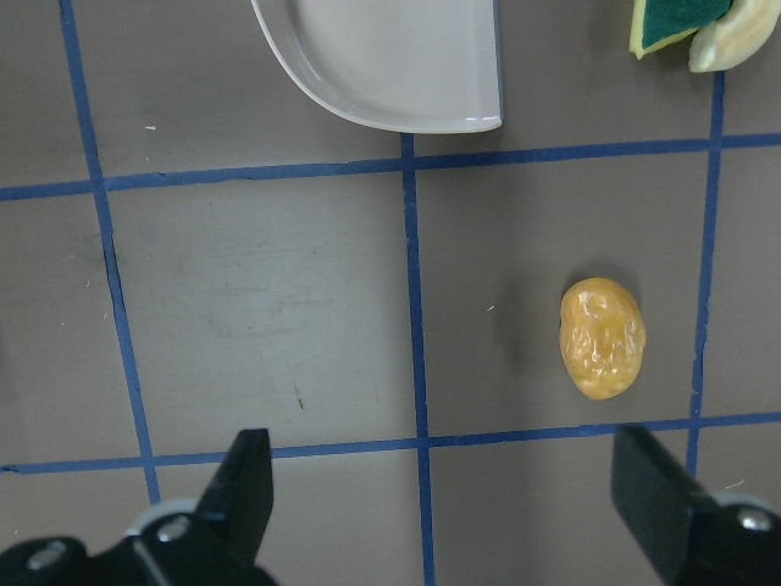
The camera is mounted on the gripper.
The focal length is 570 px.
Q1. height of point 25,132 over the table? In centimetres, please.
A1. Its height is 0.0cm.

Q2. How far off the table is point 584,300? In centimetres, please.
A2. Its height is 3.2cm.

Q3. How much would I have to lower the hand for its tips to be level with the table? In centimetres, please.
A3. The drop is 30.5cm.

